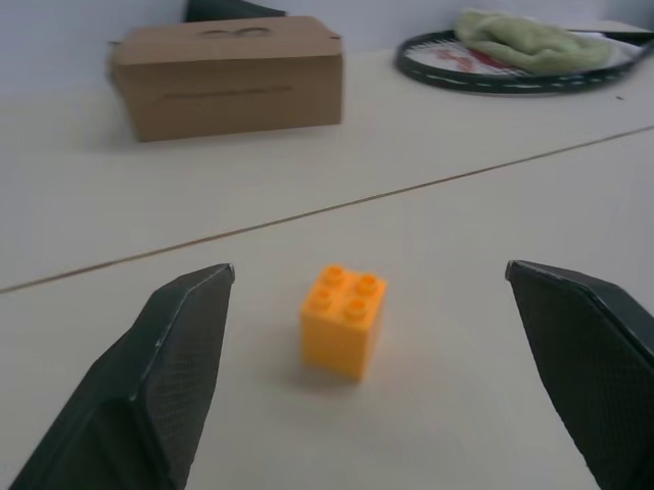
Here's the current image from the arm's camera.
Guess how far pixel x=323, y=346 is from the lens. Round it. 17 centimeters
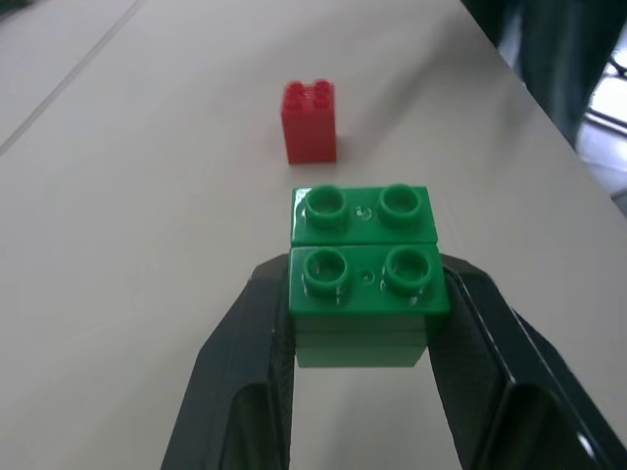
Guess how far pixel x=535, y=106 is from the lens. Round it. 26 centimeters
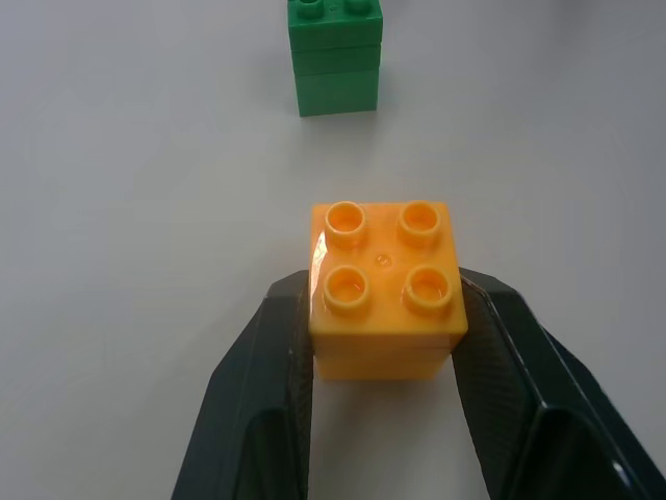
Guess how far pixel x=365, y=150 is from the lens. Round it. 14 centimeters
